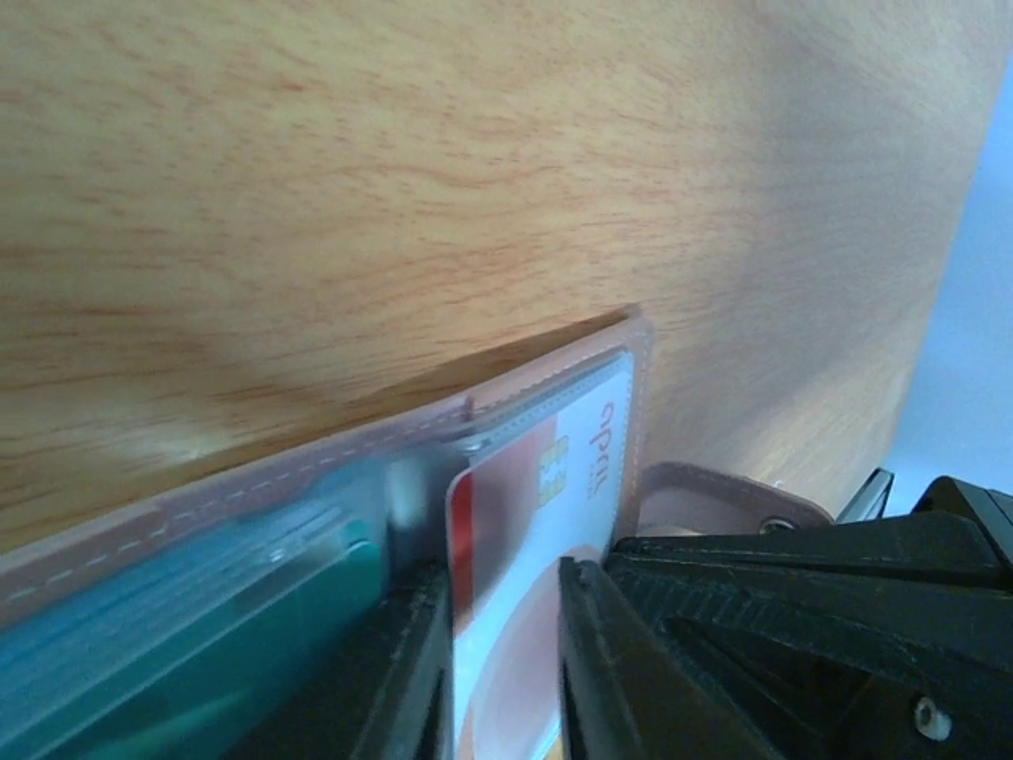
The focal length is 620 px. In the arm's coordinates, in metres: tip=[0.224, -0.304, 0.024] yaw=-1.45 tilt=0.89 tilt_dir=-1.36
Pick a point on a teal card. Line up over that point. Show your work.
Teal card: at (239, 635)
Where the gripper would land: (469, 573)
Offset right in the picture ~ -0.036 m
Offset up in the picture ~ 0.012 m (measured parallel to the ground, though from here the point appears below the landing spot)
Picture right, in the arm's axes = (cos(yaw), sin(yaw)) = (cos(-1.45), sin(-1.45)) = (0.121, -0.993)
Picture up, in the arm's axes = (-sin(yaw), cos(yaw)) = (0.993, 0.121)
Move = offset right * picture right + offset up * picture up = -0.036 * (0.121, -0.993) + 0.012 * (0.993, 0.121) = (0.008, 0.037) m
New position = tip + move = (0.224, -0.304) + (0.008, 0.037) = (0.232, -0.267) m
Length of the move = sqrt(0.008**2 + 0.037**2) = 0.038 m
Lined up before the move (within 0.02 m)? 0.038 >= 0.02, so no
